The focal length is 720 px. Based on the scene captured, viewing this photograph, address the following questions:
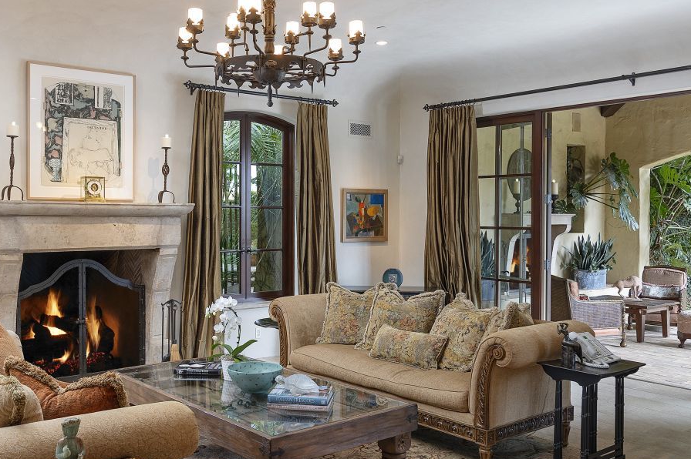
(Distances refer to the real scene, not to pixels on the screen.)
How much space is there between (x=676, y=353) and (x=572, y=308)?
118 centimetres

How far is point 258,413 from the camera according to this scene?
3.34 metres

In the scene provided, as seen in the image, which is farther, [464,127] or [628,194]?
[628,194]

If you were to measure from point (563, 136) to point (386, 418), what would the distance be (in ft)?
26.0

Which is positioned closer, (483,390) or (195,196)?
(483,390)

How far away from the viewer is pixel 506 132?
730cm

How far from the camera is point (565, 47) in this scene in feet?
21.2

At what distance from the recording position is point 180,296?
6.26 metres

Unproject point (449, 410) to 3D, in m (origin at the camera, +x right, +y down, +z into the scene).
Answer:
(0.56, 1.01, 4.03)

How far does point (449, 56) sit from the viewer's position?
692 cm

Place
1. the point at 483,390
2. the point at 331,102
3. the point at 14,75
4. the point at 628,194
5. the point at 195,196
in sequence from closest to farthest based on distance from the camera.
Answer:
the point at 483,390 → the point at 14,75 → the point at 195,196 → the point at 331,102 → the point at 628,194

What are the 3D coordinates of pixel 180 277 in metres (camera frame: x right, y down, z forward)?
(-1.47, 0.43, 6.25)

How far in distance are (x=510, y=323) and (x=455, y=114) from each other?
12.3 feet

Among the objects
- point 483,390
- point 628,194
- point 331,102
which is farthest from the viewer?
point 628,194

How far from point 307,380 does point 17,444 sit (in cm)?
183

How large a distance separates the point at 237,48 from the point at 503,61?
2.48 metres

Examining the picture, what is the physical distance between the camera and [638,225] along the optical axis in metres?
10.7

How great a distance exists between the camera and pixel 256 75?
3.63 metres

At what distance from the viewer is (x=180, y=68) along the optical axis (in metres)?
6.19

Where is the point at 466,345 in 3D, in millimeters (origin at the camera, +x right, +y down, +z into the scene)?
(687, 676, 4241)

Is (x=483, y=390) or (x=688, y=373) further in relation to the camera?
(x=688, y=373)

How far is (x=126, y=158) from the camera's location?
19.1 feet

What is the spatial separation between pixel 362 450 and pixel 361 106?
439 centimetres
